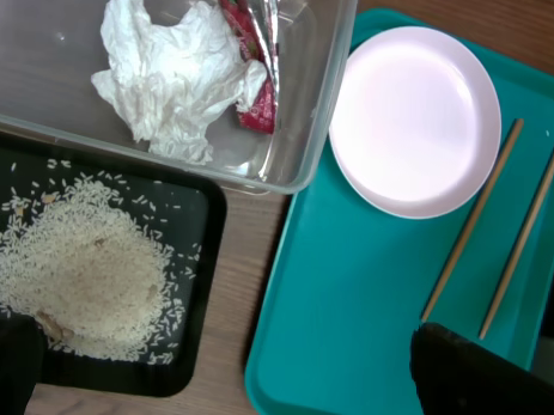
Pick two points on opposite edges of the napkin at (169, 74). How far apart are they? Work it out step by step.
Physical size ≈ 12.0 cm
Edges: (109, 62), (250, 92)
Size in the image = √((250 − 109)² + (92 − 62)²) = 144 px
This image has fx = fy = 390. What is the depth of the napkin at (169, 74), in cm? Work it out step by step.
Distance from the camera = focal length × physical size ÷ size in the image = 390 × 12.0 ÷ 144 = 32.5 cm
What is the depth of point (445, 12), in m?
0.41
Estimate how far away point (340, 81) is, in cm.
27.3
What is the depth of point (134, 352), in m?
0.35
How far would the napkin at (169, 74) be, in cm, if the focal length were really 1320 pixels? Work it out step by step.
Distance from the camera = focal length × physical size ÷ size in the image = 1320 × 12.0 ÷ 144 = 110.0 cm
